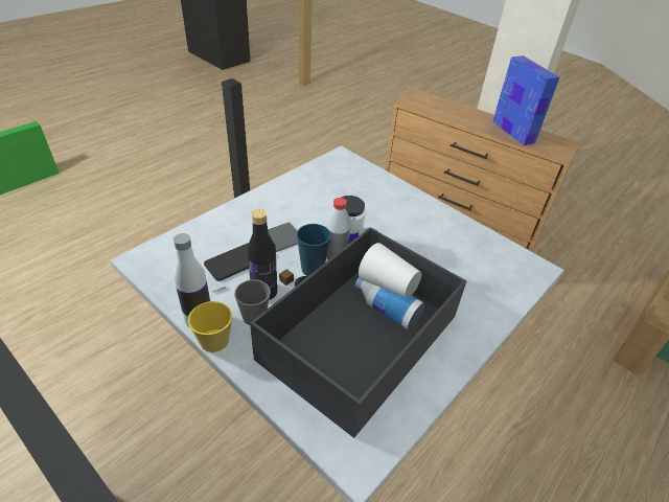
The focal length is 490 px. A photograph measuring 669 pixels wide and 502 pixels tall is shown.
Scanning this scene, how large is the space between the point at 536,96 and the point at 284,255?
3.888 feet

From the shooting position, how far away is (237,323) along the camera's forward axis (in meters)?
1.076

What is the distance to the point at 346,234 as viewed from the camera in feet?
3.799

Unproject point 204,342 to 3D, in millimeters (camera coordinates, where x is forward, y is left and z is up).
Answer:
(987, 258, -182)

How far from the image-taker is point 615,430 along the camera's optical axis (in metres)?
1.770

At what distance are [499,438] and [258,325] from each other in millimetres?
1212

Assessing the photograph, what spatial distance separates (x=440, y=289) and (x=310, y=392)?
1.242 ft

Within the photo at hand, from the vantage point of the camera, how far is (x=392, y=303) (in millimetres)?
1057

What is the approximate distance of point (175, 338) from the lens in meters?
1.990

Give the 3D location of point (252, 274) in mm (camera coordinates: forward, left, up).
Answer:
(1078, 178, -52)

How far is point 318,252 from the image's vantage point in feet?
3.686

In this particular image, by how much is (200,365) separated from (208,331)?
924mm

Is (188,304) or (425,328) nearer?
(425,328)

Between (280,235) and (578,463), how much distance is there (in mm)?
1322

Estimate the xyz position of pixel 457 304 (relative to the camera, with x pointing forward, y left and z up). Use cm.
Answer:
(107.5, -27.2, -12.0)

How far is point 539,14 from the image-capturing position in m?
2.167

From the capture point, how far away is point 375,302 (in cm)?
107.9

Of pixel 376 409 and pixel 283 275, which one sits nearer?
pixel 376 409

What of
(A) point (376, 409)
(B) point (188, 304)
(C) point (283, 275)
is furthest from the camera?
(C) point (283, 275)

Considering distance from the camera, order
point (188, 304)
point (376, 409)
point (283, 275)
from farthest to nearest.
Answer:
point (283, 275), point (188, 304), point (376, 409)

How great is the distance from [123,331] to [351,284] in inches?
48.67

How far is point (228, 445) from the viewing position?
66.09 inches

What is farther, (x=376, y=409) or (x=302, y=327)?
(x=302, y=327)
